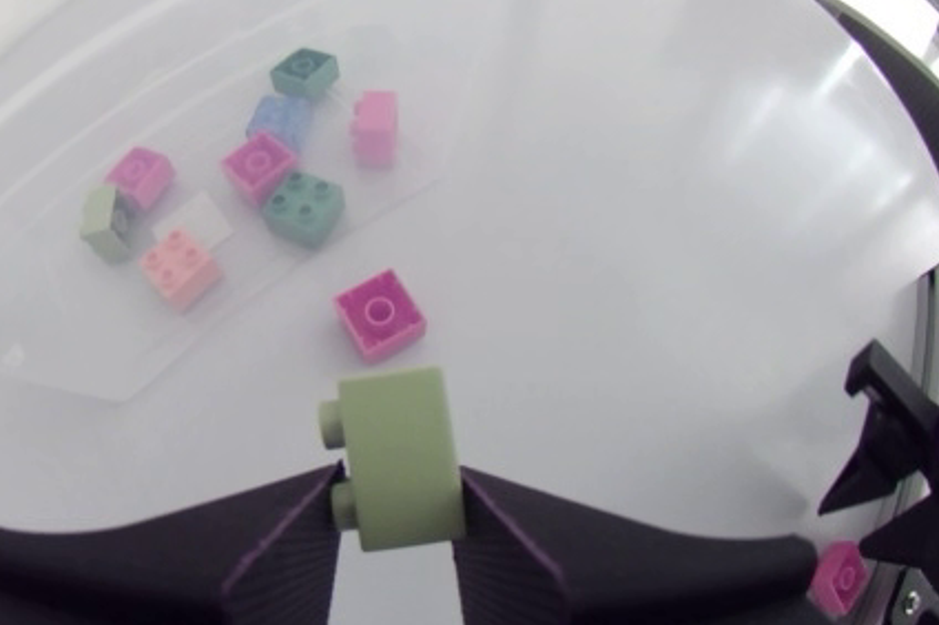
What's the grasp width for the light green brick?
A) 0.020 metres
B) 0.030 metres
A)

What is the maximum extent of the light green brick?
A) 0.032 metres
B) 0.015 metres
A)

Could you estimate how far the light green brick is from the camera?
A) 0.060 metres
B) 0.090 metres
B)

